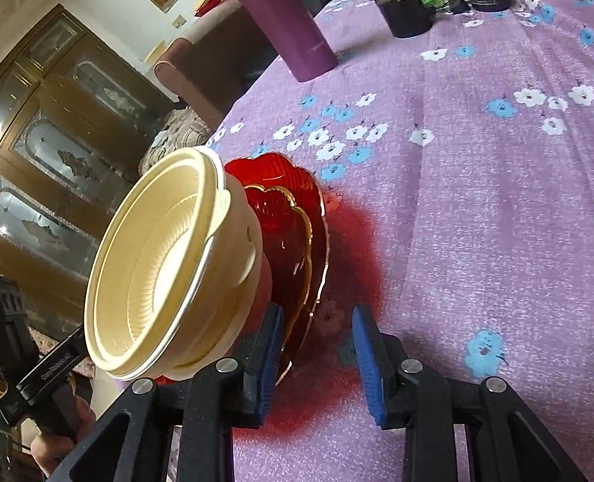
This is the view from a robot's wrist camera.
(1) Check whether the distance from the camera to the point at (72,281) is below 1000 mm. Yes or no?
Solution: No
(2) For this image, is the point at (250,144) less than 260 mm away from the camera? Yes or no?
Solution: No
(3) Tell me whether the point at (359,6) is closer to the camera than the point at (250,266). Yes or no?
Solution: No
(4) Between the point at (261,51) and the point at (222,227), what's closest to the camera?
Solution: The point at (222,227)
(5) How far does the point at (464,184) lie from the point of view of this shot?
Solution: 153 mm
